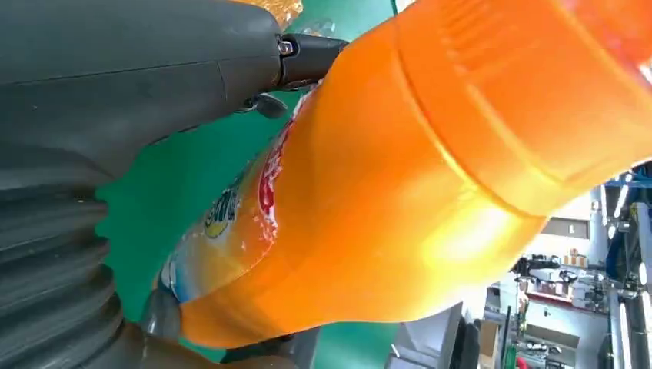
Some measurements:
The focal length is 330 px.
the spot at pixel x=168, y=238 z-depth (metres)	0.31
spatial distance the spot at pixel x=176, y=231 to the spot at pixel x=168, y=238 (metres)	0.01
the spot at pixel x=176, y=231 z distance from camera (metres)	0.32
